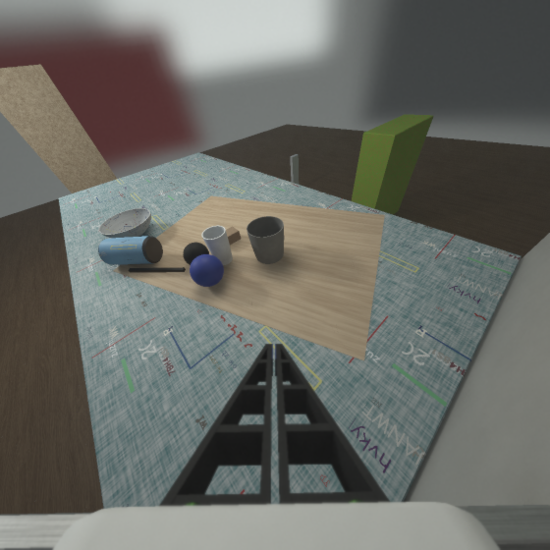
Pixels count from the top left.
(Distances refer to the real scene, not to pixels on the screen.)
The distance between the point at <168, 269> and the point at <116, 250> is 0.12 m.
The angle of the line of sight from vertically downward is 44 deg.
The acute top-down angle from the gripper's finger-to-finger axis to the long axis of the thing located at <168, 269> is 6 deg.
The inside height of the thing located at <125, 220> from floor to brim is 0.04 m.
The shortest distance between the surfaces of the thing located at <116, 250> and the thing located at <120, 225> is 0.03 m.
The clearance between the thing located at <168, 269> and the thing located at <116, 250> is 0.01 m.
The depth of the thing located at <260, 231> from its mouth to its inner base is 0.07 m.
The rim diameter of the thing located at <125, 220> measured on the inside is 0.13 m.
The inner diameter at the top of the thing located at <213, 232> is 0.05 m.
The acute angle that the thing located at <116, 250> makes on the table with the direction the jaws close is 4 deg.
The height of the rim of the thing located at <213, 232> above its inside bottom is 0.07 m.
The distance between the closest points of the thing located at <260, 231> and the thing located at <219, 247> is 0.05 m.
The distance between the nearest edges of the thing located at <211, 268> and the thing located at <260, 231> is 0.07 m.
